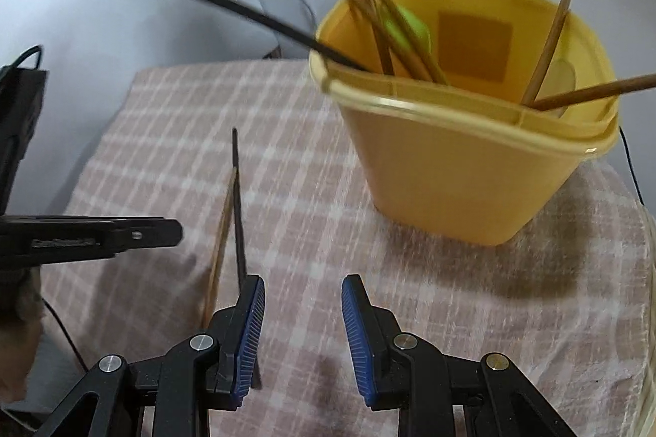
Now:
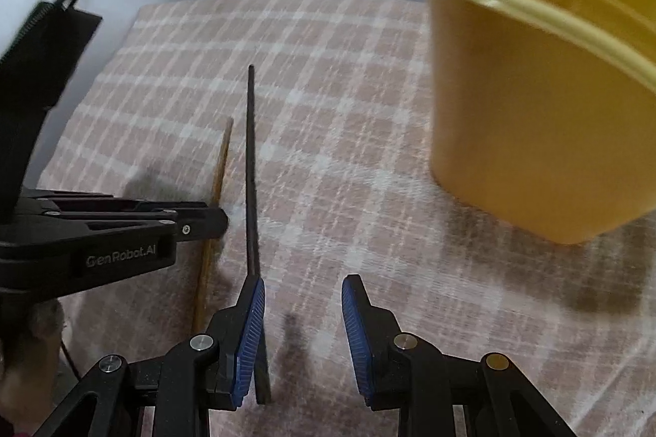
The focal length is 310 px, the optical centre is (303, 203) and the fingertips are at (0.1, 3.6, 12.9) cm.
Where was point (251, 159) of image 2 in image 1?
[238, 203]
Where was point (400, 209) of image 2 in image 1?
[350, 232]
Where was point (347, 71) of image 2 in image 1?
[308, 128]
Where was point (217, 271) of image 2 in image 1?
[216, 290]
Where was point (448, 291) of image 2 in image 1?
[390, 290]
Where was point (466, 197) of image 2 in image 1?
[400, 219]
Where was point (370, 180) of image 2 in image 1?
[326, 213]
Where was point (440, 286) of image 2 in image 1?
[383, 287]
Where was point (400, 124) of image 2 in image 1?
[349, 168]
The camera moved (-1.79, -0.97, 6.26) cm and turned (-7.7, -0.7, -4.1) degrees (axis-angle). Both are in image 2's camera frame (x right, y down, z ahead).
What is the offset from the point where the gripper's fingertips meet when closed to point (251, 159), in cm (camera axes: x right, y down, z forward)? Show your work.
Match in image 1: (238, 203)
Lens distortion: small
With the camera's turn undone = (238, 203) rotated by (7.7, 0.7, 4.1) degrees = (243, 157)
Shift in x = 243 - 251 = -8 px, too small to triangulate
Depth by eye ≈ 20.9 cm
Right of the camera = (x - centre x) * depth / focal length = (251 - 303) * 20.9 / 310 = -3.5 cm
Down from the camera = (y - centre y) * depth / focal length = (159 - 203) * 20.9 / 310 = -3.0 cm
From the fingertips = (right, down, depth) - fingertips = (-3.5, -3.0, 20.9) - (0.1, 3.6, 12.9) = (-3.6, -6.6, 8.0) cm
Between the fingers? no
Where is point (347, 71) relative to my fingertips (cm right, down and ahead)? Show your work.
Match in image 1: (308, 128)
Lens distortion: too large to triangulate
Depth by eye ≈ 21.6 cm
Right of the camera ≈ 3.3 cm
Down from the camera ≈ -9.9 cm
From the fingertips = (right, down, depth) - fingertips = (3.3, -9.9, 21.6) - (0.1, 3.6, 12.9) = (3.2, -13.5, 8.7) cm
Between the fingers? no
